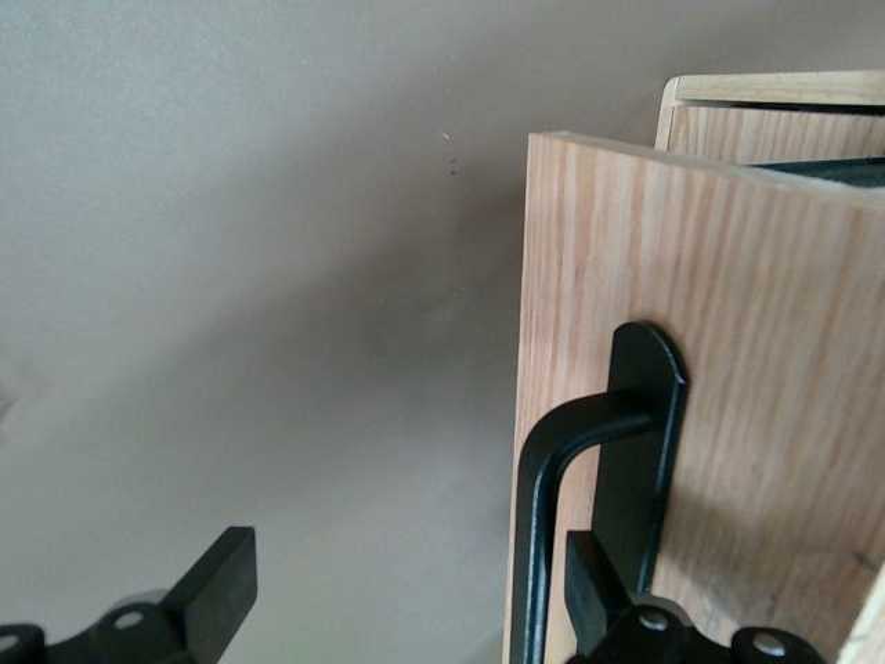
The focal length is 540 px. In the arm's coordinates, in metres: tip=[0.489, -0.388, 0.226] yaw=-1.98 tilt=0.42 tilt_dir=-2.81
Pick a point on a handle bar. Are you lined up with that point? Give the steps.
Handle bar: pixel (534, 554)
Spot straight below the gripper: (329, 275)
Error right in the image: about 0.030 m
Error up in the image: about 0.000 m
Image right, in the arm's axes = (cos(yaw), sin(yaw)) = (cos(-1.98), sin(-1.98)) = (-0.398, -0.917)
Image up, in the arm's axes = (-sin(yaw), cos(yaw)) = (0.917, -0.398)
Move = error right * image right + error up * image up = 0.030 * (-0.398, -0.917) + 0.000 * (0.917, -0.398) = (-0.012, -0.028) m
New position = tip + move = (0.489, -0.388) + (-0.012, -0.028) = (0.477, -0.416) m
Distance to move = sqrt((-0.012)^2 + (-0.028)^2) = 0.030 m
Lined up (within 0.02 m)? 0.030 >= 0.02, so no
